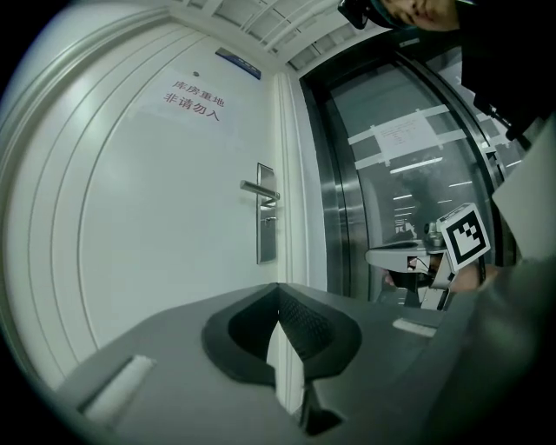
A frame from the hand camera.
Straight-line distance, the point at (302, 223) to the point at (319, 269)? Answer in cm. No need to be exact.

I get 24 centimetres.

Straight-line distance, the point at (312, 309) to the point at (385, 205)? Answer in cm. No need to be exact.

I get 73 centimetres.

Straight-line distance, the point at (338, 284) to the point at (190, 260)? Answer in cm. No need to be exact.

I get 63 centimetres.

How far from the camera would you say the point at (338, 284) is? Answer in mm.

It's 579 millimetres away.

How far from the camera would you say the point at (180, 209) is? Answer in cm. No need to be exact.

26 centimetres from the camera.

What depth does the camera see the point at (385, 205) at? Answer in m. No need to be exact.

Depth: 0.56 metres.

